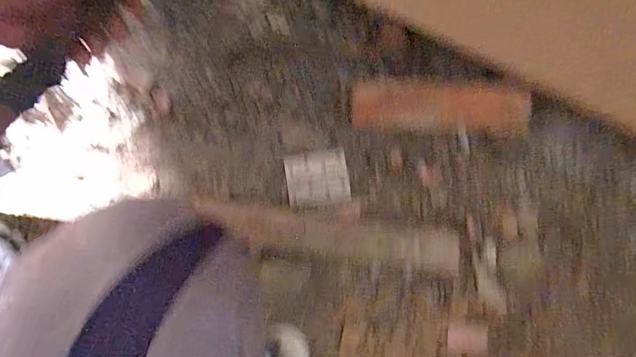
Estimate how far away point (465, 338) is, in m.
0.57
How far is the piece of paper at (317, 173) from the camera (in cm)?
62.5
